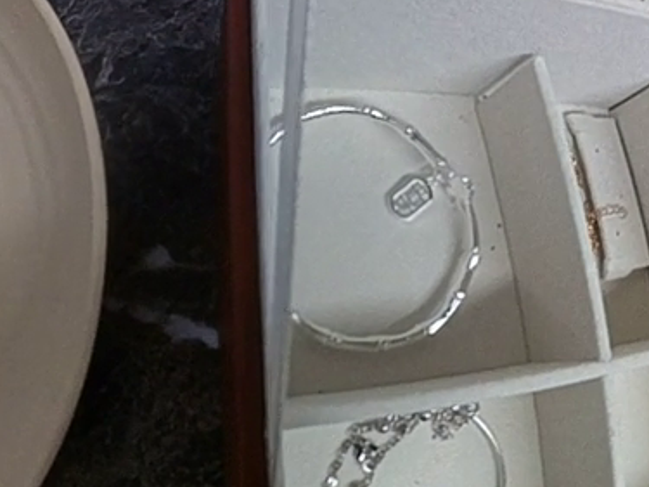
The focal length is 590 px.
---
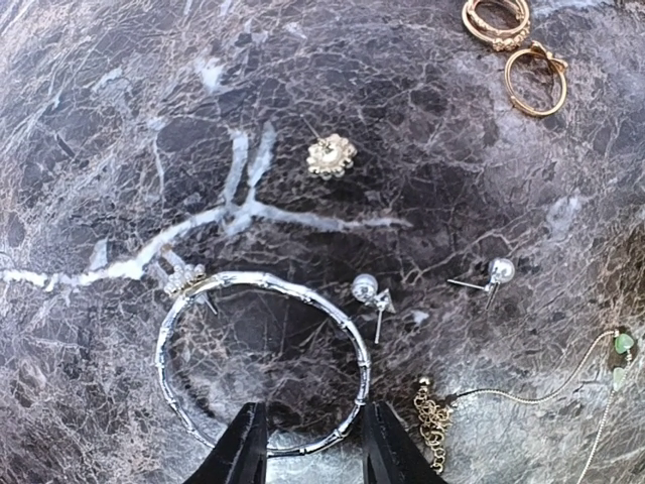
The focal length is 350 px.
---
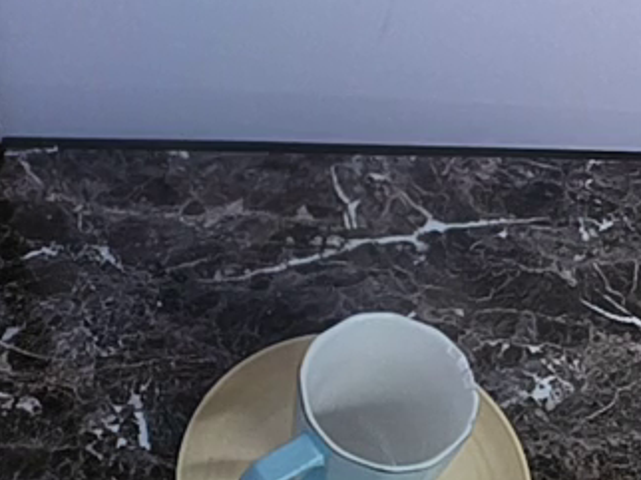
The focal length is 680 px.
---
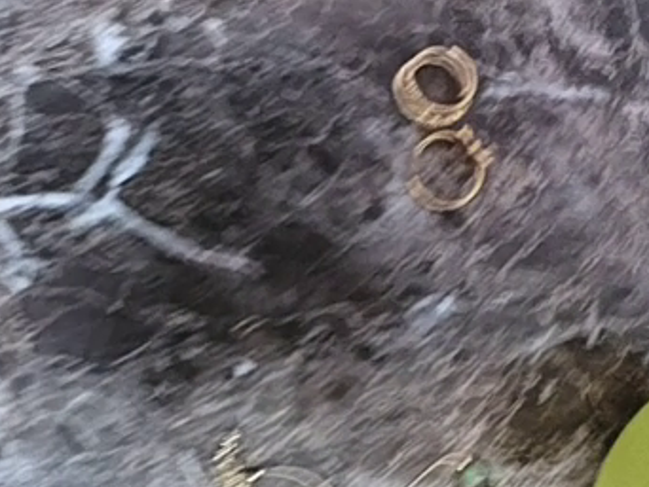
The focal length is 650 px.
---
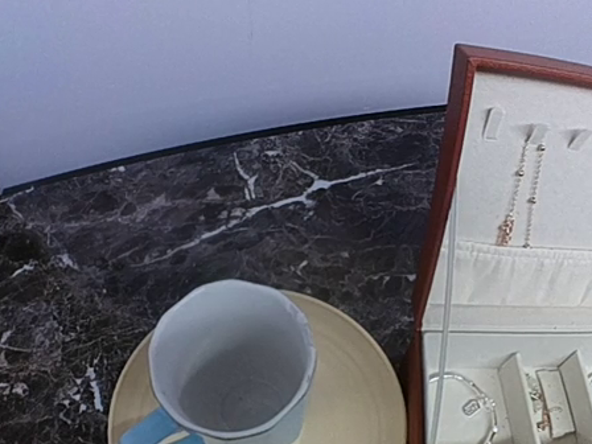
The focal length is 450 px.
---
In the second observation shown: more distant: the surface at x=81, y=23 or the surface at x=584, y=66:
the surface at x=81, y=23
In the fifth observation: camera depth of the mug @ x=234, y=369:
0.276m
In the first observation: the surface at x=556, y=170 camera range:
0.141m
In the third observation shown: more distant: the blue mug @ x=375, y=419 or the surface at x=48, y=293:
the surface at x=48, y=293
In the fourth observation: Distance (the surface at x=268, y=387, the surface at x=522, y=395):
0.078m
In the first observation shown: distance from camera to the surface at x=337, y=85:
0.160m
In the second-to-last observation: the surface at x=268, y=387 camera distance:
0.174m
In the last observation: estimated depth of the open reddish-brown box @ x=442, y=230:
0.235m
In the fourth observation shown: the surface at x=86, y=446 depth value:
0.163m
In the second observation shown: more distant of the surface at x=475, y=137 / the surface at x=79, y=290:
the surface at x=79, y=290
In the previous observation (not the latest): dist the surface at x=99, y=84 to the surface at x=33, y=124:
0.022m
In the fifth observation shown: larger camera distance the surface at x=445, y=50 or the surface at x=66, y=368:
the surface at x=445, y=50
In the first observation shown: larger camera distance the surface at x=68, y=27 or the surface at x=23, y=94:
the surface at x=68, y=27
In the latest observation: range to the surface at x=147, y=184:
0.448m
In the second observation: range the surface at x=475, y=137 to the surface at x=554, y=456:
0.113m
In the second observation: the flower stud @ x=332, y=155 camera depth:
0.089m
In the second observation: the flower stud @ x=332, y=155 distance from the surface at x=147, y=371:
0.095m
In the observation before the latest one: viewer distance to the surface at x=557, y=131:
0.198m
